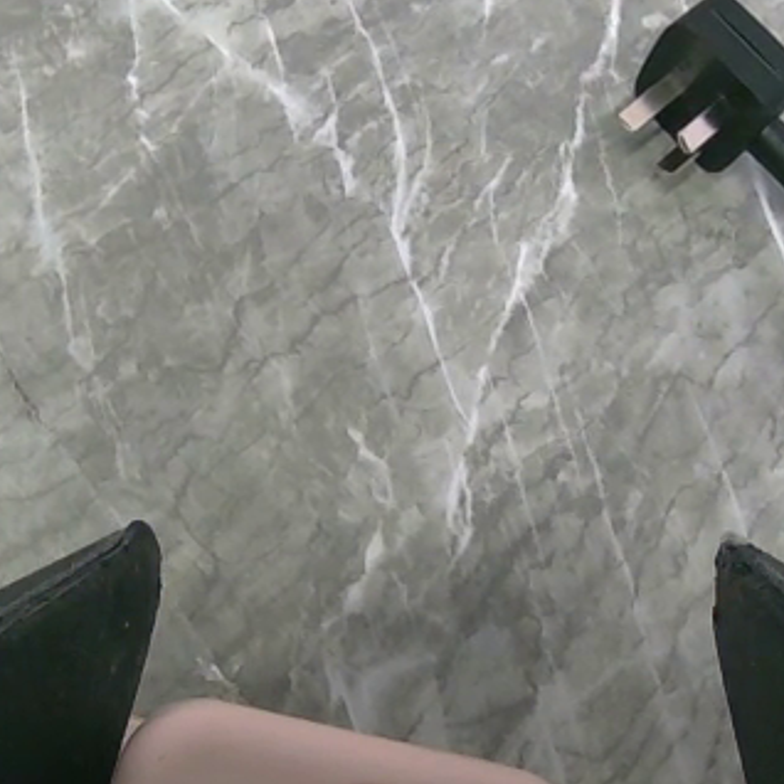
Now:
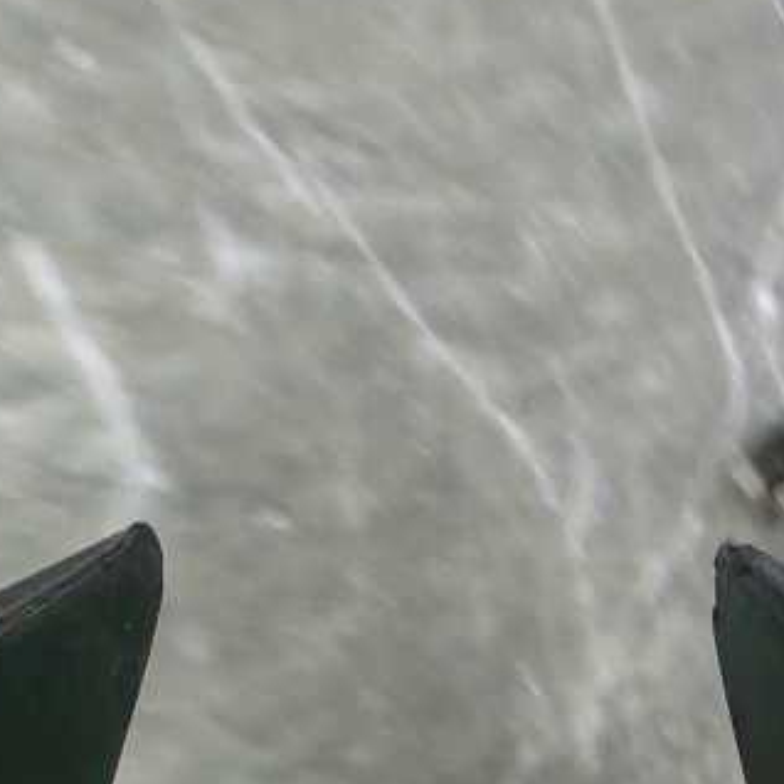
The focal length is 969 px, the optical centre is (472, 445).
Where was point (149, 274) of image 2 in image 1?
out of view
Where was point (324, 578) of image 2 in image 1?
[22, 356]
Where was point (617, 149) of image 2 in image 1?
out of view
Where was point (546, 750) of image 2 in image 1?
[402, 539]
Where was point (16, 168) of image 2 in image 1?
out of view
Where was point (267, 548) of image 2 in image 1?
out of view
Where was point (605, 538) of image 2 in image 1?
[444, 230]
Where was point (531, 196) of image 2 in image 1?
out of view
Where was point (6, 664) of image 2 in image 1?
on the gripper
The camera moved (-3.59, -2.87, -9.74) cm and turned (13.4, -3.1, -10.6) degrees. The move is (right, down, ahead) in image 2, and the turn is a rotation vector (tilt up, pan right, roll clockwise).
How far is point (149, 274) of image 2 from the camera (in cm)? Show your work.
Same point in image 1: out of view, so can't triangulate
Depth by eye ≈ 33.0 cm
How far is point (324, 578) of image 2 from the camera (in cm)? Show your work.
Same point in image 1: (22, 356)
Lens distortion: small
Corrected for the turn = (22, 356) rotated by (-13.4, 3.1, 10.6) degrees = (88, 507)
Shift in x = 88 − 324 = -236 px
Pixels from centre = 88 − 472 = -384 px
Depth = (focal length × move right − pixels from centre × move ahead) / shift = (969 × (-3.59) − (-384) × (-9.74)) / (-236) = (-3478.71 − 3740.16) / (-236) = -7218.87 / (-236) = 30.6 cm
